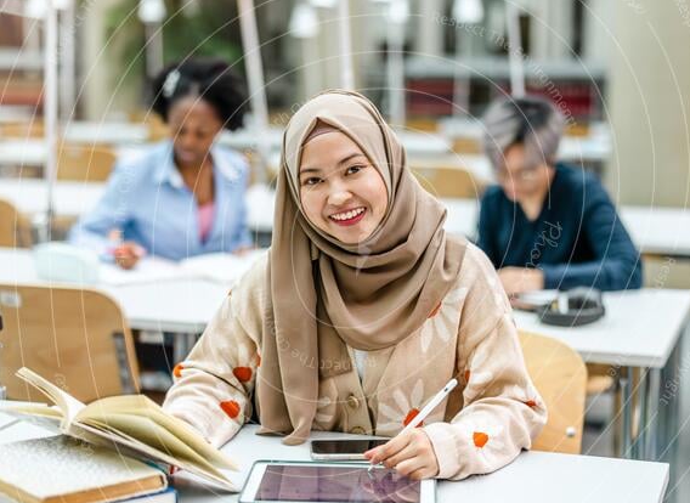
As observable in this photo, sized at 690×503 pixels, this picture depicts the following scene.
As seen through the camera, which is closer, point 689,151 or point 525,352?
point 525,352

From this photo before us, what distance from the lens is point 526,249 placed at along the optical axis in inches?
118

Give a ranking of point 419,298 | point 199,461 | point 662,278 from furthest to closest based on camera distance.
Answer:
point 662,278
point 419,298
point 199,461

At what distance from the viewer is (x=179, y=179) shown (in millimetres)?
3362

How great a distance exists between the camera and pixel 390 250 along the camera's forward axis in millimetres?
1671

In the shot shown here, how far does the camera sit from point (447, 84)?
1136 cm

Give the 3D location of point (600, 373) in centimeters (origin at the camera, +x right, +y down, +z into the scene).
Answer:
(63, 30, 273)

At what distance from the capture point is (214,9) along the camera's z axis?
9.91 m

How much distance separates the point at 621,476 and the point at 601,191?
5.12 ft

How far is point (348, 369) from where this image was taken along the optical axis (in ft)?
5.72

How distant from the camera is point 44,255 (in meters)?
2.88

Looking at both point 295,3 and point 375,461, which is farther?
point 295,3

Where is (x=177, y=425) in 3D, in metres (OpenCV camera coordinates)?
(-0.21, 0.22, 1.42)

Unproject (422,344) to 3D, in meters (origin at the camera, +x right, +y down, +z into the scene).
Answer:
(0.12, 0.15, 1.73)

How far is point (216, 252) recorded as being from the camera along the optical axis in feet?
11.2

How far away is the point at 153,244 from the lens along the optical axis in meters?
3.35

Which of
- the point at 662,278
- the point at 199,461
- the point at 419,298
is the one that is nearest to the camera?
the point at 199,461

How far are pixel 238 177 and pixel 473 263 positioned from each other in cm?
190

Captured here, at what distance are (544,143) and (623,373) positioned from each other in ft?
2.61

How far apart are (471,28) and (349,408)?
9173 mm

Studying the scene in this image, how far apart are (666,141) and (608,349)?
116 inches

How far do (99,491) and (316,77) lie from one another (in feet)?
24.9

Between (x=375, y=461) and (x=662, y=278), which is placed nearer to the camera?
(x=375, y=461)
